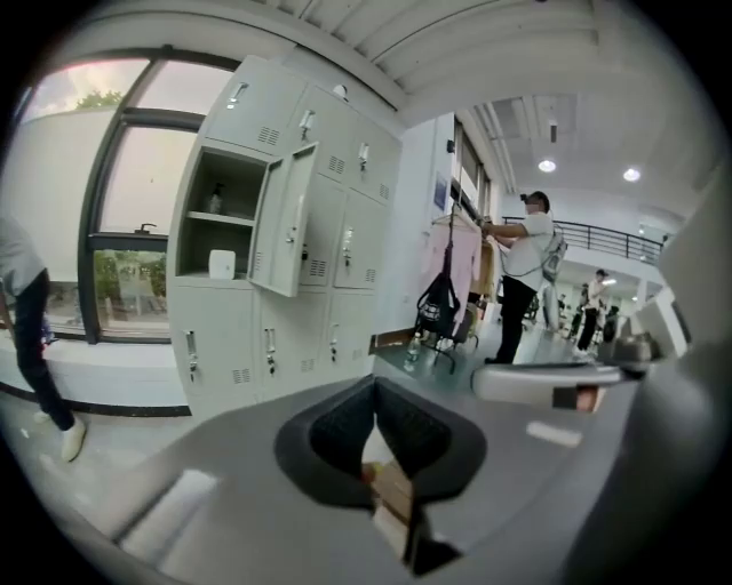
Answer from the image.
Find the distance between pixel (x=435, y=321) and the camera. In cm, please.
~127.4 cm
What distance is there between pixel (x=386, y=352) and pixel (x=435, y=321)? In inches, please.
~22.7 in
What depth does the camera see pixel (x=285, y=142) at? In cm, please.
~46.7 cm
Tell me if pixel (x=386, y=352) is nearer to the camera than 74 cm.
nope
